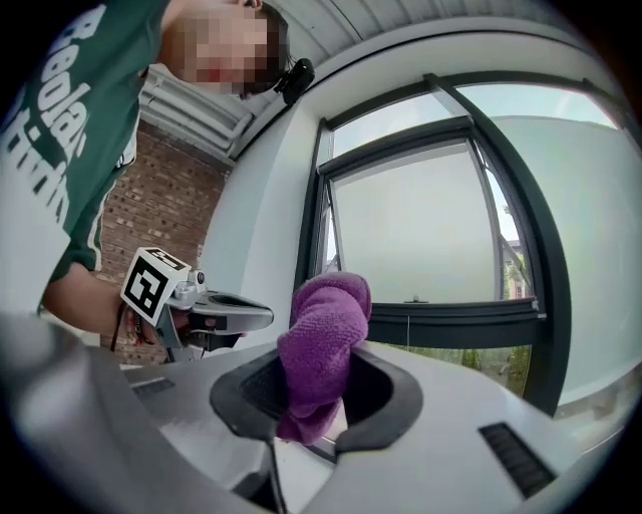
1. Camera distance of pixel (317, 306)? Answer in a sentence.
It's roughly 9.1 centimeters from the lens.
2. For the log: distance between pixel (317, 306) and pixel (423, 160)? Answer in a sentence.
I get 85.6 centimeters.
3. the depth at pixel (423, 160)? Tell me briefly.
56.5 centimeters.
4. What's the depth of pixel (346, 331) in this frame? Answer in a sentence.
It's 7.7 centimeters away.
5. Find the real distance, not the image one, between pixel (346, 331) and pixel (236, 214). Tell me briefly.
Estimated: 84.5 centimeters.
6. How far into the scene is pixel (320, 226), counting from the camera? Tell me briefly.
Roughly 72.5 centimeters.
